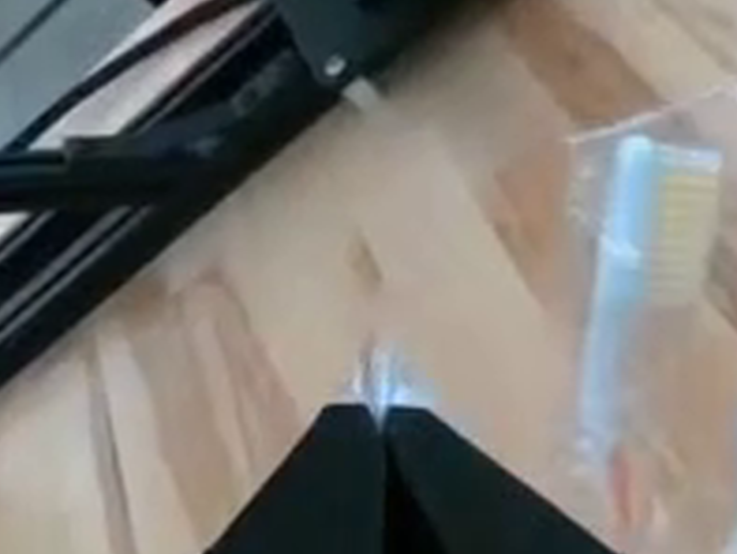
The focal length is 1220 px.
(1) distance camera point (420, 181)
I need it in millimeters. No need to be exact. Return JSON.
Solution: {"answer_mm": 468}
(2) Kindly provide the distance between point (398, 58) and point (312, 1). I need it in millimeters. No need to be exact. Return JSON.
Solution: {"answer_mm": 46}
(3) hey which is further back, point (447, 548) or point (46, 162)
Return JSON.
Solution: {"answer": "point (46, 162)"}
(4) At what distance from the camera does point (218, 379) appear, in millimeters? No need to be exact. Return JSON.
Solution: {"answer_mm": 479}
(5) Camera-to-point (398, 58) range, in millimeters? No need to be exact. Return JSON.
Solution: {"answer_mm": 510}
